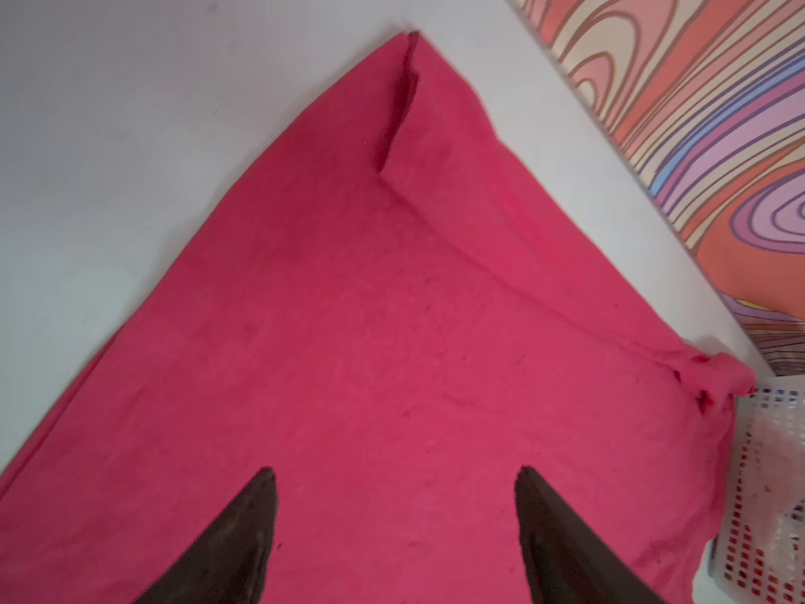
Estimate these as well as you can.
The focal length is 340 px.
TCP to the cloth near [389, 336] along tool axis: 5 in.
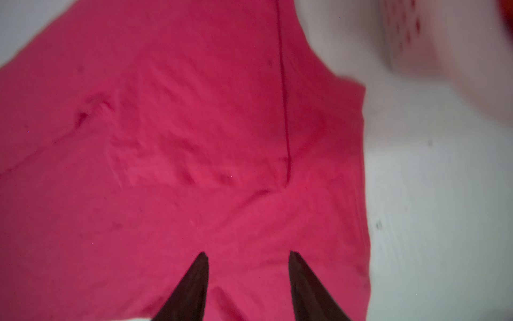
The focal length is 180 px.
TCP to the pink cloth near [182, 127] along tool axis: 5 in.
